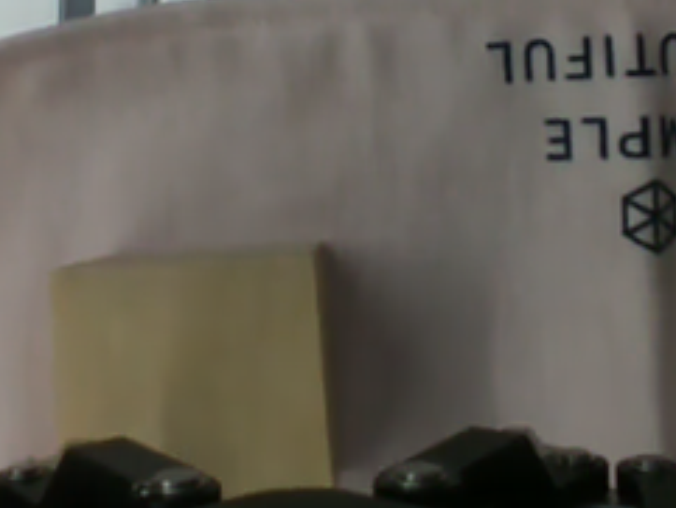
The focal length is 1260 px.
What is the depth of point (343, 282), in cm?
33.1
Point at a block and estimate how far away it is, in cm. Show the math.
Location: (189, 332)
Edges: (57, 380), (323, 369)
Span in pixels = √((323 - 57)² + (380 - 369)²) = 266 px
True span ≈ 5.8 cm
Depth = focal length × true span / span in pixels = 1260 × 5.8 / 266 = 27.5 cm
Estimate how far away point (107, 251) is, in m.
0.333
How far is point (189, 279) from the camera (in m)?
0.276
